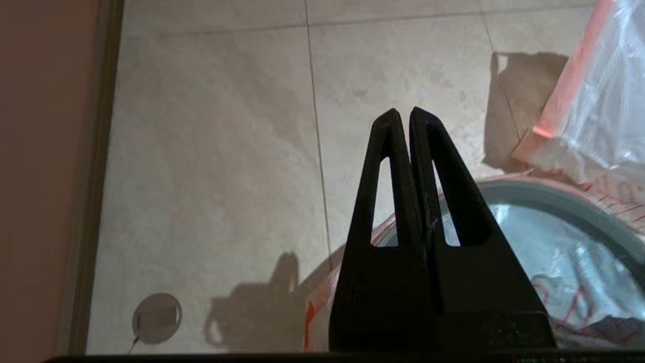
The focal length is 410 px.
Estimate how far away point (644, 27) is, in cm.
40.5
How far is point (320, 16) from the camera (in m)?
0.734
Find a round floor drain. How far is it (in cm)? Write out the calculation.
Pixel: (159, 314)
Edges: (141, 302), (172, 334)
Size in pixels = sqrt((172 - 141)**2 + (334 - 302)**2) = 45 px
Actual size ~ 5.9 cm
Depth = focal length * actual size / size in pixels = 410 * 5.9 / 45 = 53.8 cm
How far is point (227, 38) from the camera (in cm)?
69.9
